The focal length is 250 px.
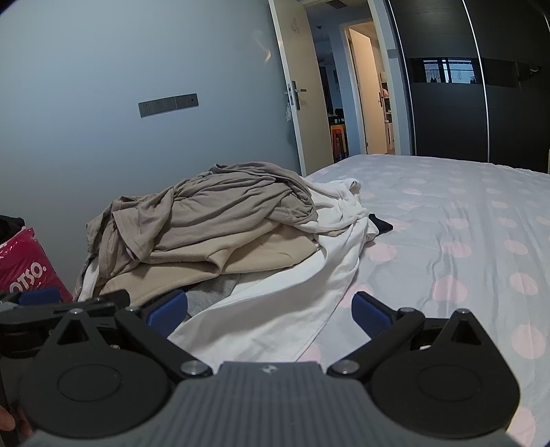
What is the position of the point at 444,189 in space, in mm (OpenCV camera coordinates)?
(615, -143, 752)

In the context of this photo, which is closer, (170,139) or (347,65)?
(170,139)

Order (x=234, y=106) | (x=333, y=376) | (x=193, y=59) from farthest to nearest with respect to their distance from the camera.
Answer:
(x=234, y=106), (x=193, y=59), (x=333, y=376)

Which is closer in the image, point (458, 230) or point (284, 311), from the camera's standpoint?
point (284, 311)

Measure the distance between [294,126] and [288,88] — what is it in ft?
1.060

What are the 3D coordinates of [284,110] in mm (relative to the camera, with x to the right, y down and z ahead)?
(126, -1029, 2045)

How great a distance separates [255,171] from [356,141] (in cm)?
353.8

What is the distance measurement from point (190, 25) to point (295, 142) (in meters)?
1.344

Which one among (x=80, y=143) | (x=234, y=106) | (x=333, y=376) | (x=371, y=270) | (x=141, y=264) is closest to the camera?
(x=333, y=376)

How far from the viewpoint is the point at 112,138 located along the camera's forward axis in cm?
115.6

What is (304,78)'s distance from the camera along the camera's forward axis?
79.02 inches

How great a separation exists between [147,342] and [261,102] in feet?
6.802

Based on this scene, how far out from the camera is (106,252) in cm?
32.1

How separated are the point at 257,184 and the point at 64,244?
4.017ft

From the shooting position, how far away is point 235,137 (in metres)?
1.749

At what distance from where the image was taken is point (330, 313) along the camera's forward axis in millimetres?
359

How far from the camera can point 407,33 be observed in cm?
163.6

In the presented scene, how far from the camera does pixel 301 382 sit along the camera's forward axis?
0.166 ft

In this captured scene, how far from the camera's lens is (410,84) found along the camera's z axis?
6.194ft

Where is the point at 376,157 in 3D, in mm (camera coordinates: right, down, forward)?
(640, -440, 1416)

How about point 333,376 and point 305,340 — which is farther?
point 305,340

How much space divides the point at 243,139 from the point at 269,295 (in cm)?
168.6

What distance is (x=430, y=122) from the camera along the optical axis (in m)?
1.924
